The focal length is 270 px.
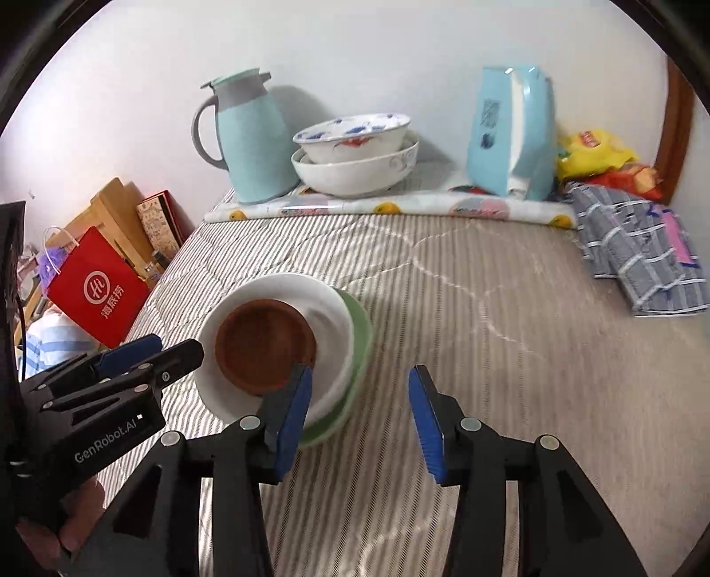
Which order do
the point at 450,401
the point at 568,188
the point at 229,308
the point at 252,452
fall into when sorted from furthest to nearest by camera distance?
the point at 568,188 → the point at 229,308 → the point at 450,401 → the point at 252,452

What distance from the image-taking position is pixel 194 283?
34.5cm

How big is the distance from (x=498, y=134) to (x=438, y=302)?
251 mm

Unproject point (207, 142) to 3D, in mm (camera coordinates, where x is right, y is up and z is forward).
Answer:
(-360, 373, 483)

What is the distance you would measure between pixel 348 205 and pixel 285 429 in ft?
1.09

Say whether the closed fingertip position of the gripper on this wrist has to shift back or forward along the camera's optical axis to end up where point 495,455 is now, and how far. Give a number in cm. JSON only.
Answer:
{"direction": "back", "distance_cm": 6.8}

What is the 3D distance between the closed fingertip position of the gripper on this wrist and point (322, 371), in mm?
61

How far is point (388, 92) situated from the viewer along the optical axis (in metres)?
0.37

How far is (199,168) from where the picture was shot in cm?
54.2

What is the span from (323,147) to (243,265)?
0.633 ft

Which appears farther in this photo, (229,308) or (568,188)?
(568,188)

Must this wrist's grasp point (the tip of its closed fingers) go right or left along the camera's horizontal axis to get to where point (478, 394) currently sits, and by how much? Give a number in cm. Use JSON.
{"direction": "right", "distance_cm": 9.5}

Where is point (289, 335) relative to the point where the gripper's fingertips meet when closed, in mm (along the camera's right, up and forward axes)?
(-54, 12, 67)

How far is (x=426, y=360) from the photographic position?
22.8cm

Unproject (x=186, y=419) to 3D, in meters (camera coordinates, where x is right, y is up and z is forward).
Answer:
(-0.179, -0.120, 0.217)

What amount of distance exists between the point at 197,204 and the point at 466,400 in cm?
78.4

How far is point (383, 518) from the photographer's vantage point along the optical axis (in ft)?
0.50

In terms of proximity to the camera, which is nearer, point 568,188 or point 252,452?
point 252,452

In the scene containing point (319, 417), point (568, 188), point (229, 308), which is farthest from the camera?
point (568, 188)

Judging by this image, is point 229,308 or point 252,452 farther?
point 229,308

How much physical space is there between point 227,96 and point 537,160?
449mm

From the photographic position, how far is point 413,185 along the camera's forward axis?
40.4 cm

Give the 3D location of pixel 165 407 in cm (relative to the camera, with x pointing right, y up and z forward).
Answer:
(-21.8, -11.8, 22.8)

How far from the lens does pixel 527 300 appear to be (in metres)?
0.25

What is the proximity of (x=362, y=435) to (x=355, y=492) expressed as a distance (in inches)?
1.86

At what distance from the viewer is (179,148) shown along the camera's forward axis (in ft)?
1.62

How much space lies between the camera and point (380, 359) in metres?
0.24
